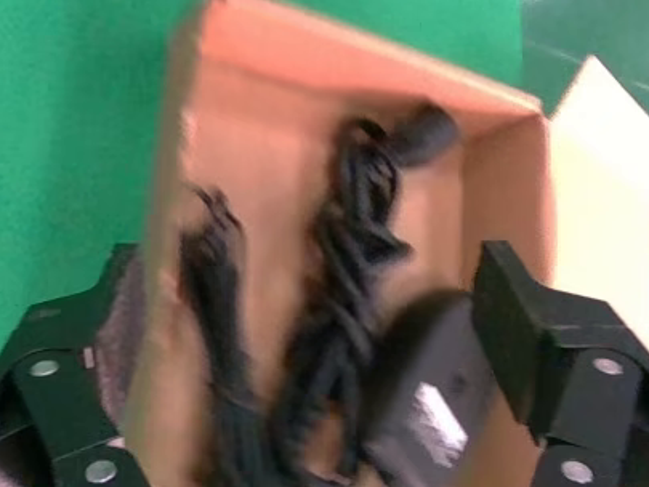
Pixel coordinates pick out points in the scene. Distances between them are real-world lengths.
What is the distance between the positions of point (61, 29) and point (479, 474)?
0.892 feet

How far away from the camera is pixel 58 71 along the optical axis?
0.270 m

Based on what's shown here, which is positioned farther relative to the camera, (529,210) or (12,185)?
(529,210)

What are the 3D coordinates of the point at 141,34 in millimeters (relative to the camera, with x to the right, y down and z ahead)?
(-78, -89, 293)

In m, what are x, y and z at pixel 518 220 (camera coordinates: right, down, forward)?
(0.095, -0.011, 0.352)

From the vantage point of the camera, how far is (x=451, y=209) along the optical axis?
1.221 ft

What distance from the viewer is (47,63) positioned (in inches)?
10.58

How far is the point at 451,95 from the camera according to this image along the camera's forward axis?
0.333m

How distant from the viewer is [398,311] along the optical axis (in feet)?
1.114

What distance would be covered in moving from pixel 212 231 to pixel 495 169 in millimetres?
159

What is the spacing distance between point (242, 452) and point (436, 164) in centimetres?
18.2

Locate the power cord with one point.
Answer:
(340,321)

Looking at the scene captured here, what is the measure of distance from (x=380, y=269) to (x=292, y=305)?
0.139 feet

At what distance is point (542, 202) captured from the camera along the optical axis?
0.345 meters

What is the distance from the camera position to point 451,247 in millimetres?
368

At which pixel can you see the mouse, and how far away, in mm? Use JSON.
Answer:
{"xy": [428, 409], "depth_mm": 307}

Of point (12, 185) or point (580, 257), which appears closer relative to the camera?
point (12, 185)

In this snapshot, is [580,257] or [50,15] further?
[580,257]

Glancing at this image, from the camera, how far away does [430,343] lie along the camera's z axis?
319 millimetres
